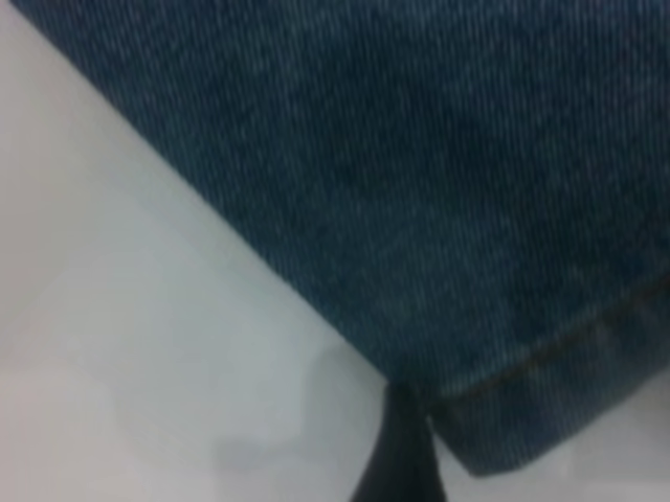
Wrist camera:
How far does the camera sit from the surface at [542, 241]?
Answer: 110 mm
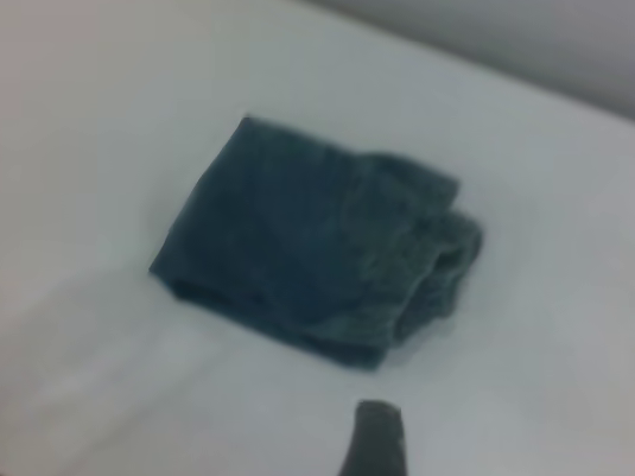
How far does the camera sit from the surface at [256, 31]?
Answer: 859 mm
